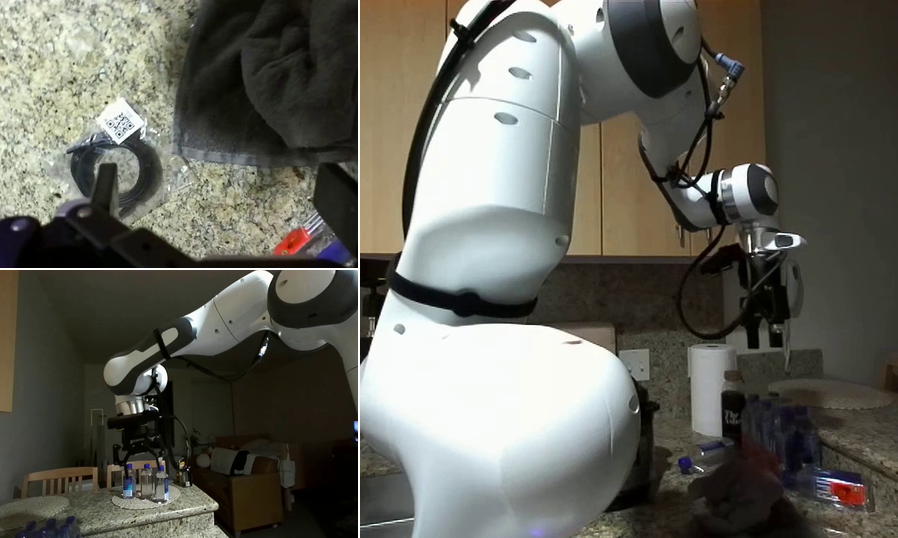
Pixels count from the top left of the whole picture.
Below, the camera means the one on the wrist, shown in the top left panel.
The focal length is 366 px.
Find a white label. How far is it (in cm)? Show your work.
Location: (120, 121)
Edge pixels: (106, 106), (131, 134)
Size in the image = √((131 - 106)² + (134 - 106)²) = 38 px
Actual size ≈ 5.6 cm
Distance = focal length · actual size / size in the image = 366 · 5.6 / 38 = 53.9 cm
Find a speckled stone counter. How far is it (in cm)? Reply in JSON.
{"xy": [39, 77], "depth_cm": 55.3}
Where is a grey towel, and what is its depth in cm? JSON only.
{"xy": [278, 72], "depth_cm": 41.5}
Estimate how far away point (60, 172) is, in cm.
59.4
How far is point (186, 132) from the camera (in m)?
0.54
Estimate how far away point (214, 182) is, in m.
0.56
